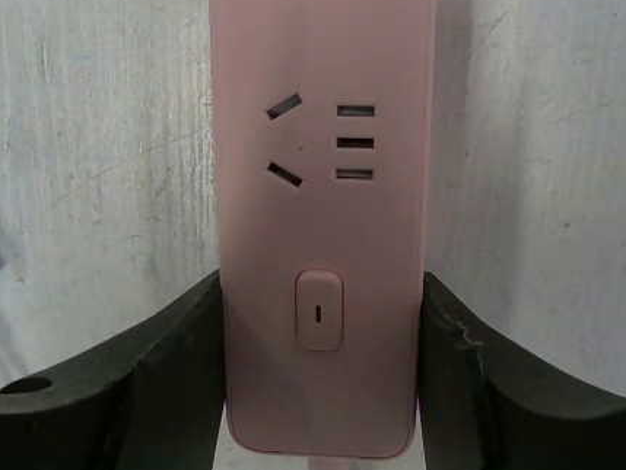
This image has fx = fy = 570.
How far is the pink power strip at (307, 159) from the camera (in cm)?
11.5
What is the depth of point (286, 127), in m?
0.114
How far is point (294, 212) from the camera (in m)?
0.118
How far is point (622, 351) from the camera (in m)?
0.149
